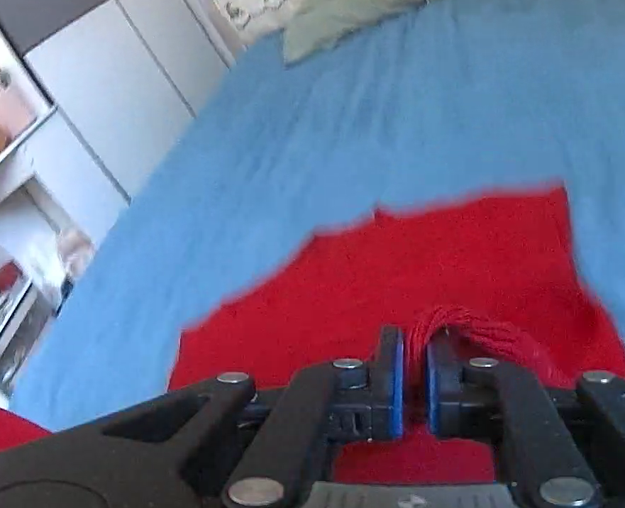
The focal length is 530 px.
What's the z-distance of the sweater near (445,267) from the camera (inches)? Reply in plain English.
The distance from the camera to the sweater near (445,267) is 18.6 inches.
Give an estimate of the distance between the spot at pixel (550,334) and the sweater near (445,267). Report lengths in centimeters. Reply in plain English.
A string stretched from the spot at pixel (550,334) to the sweater near (445,267) would measure 14.0 centimeters.
